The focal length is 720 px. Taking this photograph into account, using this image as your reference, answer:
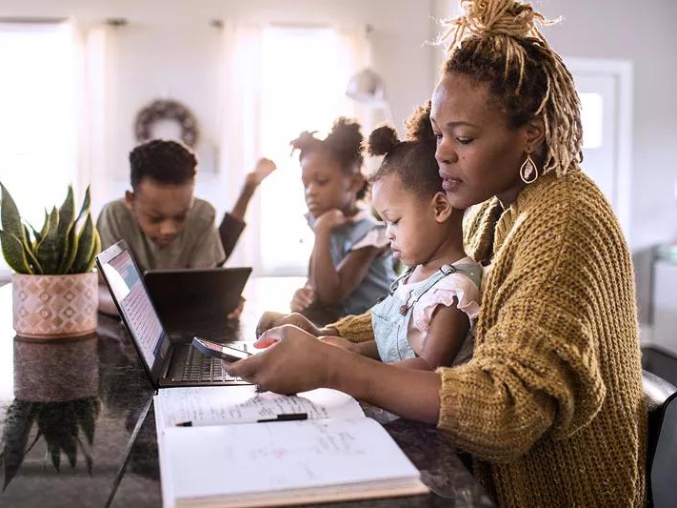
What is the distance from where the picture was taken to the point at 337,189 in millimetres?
2490

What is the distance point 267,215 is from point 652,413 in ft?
16.5

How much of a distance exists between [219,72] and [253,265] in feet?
5.30

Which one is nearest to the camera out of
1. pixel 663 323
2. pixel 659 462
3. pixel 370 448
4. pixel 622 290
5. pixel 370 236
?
pixel 370 448

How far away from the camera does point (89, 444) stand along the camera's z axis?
0.93 meters

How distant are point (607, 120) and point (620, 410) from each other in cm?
505

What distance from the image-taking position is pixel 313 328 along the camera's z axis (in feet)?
4.93

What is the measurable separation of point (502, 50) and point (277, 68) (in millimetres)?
5093

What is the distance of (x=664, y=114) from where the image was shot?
5724 millimetres

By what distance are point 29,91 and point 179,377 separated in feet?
17.3

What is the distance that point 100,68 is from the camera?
5801 millimetres

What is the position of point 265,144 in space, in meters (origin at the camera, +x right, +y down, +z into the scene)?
(-0.61, -0.91, 5.97)

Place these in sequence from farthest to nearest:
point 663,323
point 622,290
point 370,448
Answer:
1. point 663,323
2. point 622,290
3. point 370,448

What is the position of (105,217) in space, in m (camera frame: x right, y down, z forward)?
(-0.83, -0.13, 2.55)

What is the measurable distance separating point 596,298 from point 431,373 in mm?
249

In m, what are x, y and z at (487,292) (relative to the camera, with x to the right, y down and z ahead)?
(0.22, 0.06, 1.07)

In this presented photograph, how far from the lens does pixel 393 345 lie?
132 centimetres

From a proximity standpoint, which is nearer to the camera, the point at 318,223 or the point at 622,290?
the point at 622,290

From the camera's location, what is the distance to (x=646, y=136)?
18.7 feet

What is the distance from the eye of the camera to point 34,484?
80cm

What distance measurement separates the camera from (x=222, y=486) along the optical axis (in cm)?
72
